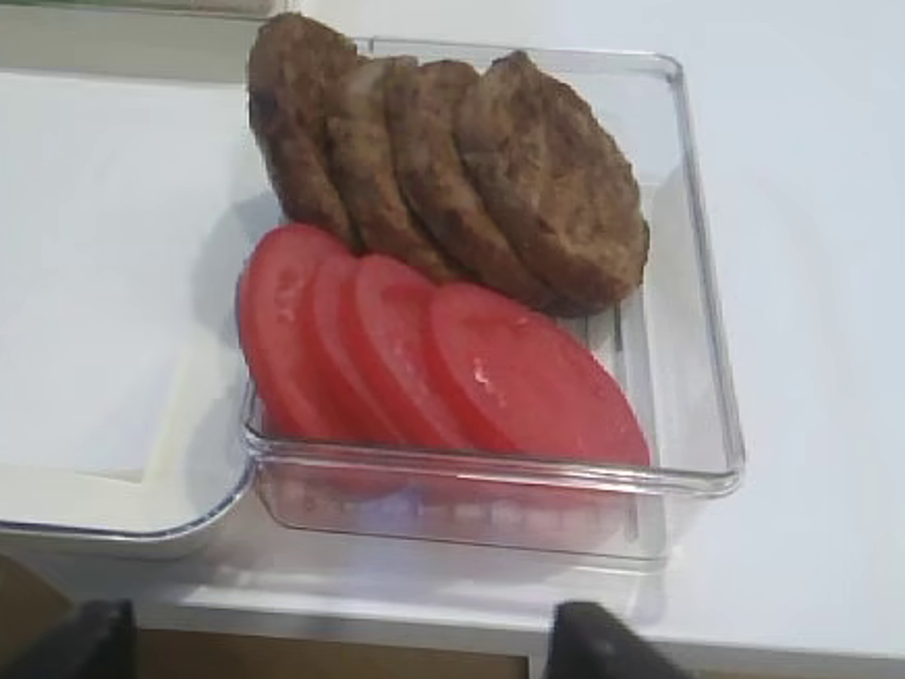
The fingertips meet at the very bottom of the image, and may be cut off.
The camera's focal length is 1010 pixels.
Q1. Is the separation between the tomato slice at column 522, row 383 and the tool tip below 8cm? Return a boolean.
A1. false

